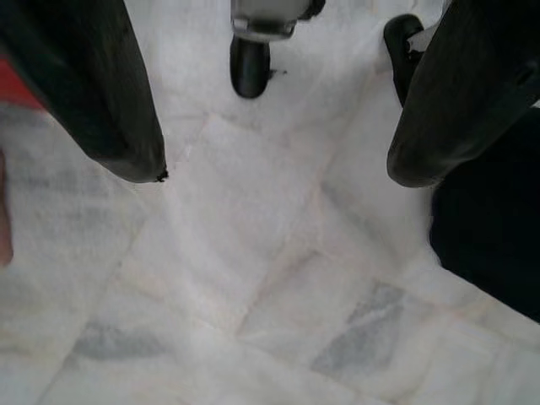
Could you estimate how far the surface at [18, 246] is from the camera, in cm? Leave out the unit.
62.2

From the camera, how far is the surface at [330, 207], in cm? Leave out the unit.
65.9

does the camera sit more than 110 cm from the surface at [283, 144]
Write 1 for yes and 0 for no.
0

